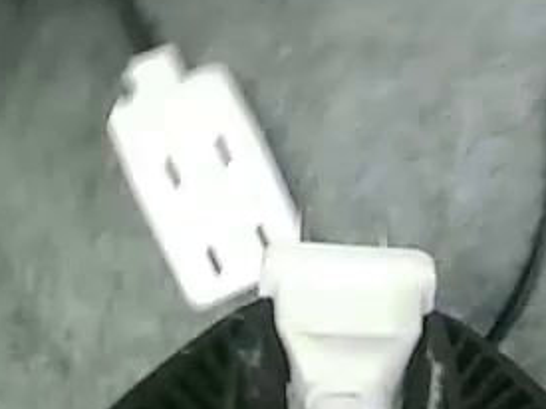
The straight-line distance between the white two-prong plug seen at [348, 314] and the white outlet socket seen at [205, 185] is 0.083 metres.
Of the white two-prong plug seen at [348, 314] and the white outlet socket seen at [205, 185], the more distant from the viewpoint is the white outlet socket.
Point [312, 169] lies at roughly 0.226 metres from the camera.
